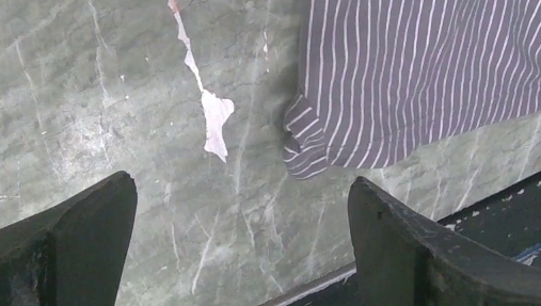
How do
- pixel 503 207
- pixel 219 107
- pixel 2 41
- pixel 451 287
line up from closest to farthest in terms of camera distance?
pixel 451 287 < pixel 2 41 < pixel 219 107 < pixel 503 207

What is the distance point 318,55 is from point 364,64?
0.03 m

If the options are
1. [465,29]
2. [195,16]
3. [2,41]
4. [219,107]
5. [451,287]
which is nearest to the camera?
[451,287]

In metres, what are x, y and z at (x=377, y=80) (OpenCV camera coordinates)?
(0.058, -0.040, 0.250)

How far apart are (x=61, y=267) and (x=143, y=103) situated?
12.6 cm

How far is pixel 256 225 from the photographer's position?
10.27 inches

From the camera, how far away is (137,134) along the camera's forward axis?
21.5 centimetres

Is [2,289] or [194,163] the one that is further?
[194,163]

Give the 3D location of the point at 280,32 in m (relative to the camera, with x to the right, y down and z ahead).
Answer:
(0.005, -0.058, 0.219)

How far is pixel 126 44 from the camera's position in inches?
7.71

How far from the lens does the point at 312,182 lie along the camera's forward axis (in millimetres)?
263

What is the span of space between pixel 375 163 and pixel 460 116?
63 millimetres

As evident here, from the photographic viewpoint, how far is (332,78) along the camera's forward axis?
0.24 meters

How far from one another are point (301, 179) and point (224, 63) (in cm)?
8.1

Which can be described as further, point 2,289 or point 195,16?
point 195,16

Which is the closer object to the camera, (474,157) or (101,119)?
(101,119)

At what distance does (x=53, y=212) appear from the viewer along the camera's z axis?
0.344ft

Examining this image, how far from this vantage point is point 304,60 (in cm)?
23.0

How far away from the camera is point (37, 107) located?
7.62 inches

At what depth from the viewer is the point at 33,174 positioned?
204mm

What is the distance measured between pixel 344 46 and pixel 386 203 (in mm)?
138

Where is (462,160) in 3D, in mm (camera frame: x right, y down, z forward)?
(123, 4, 300)

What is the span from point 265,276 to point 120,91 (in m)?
0.14
